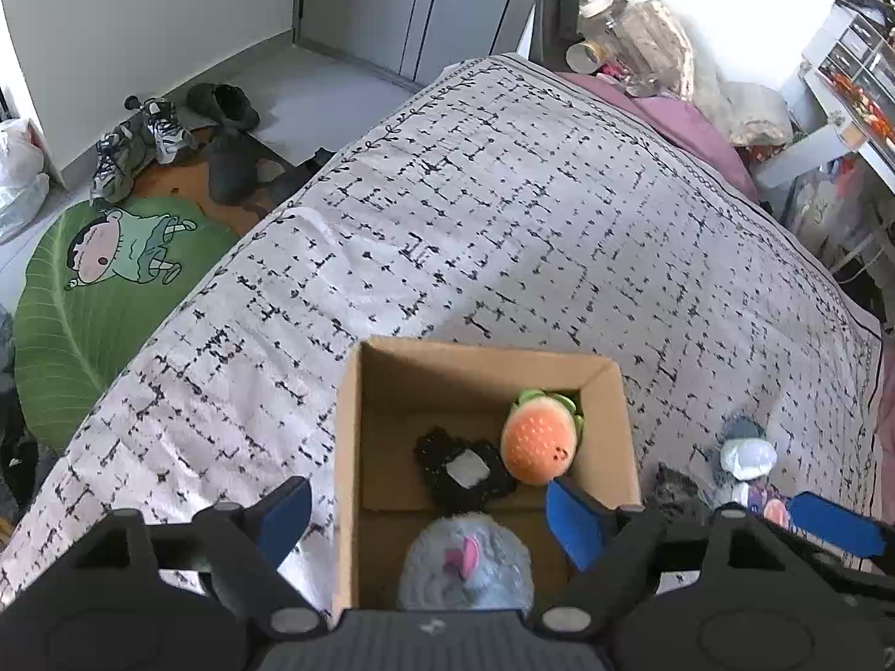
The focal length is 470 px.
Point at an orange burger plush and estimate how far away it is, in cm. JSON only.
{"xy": [539, 444], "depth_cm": 29.3}
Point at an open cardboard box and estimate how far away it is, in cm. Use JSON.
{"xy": [349, 432], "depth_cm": 23.1}
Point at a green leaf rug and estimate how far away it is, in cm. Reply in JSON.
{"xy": [99, 306], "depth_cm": 78.9}
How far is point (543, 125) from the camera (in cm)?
49.6
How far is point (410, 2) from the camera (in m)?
1.025
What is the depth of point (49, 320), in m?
0.751
